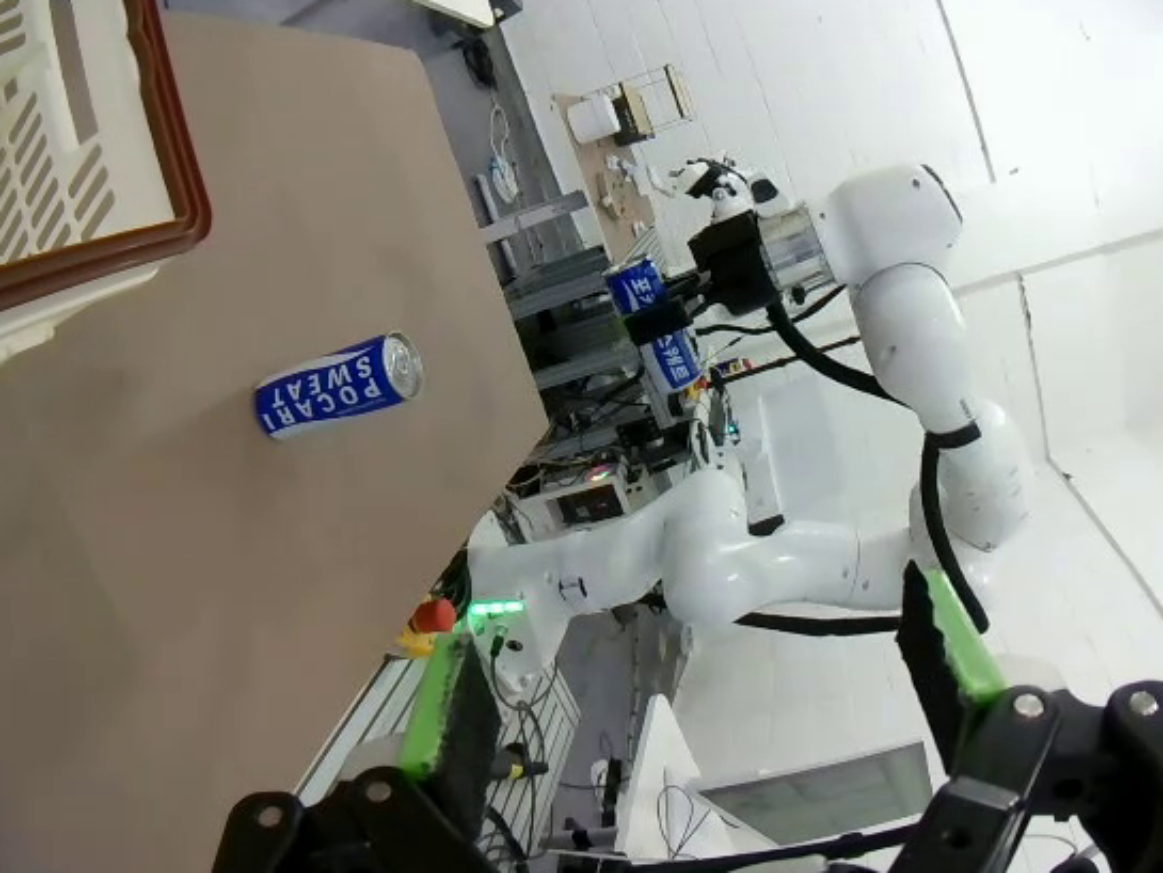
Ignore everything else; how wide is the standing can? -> 47 millimetres.
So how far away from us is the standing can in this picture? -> 536 millimetres.
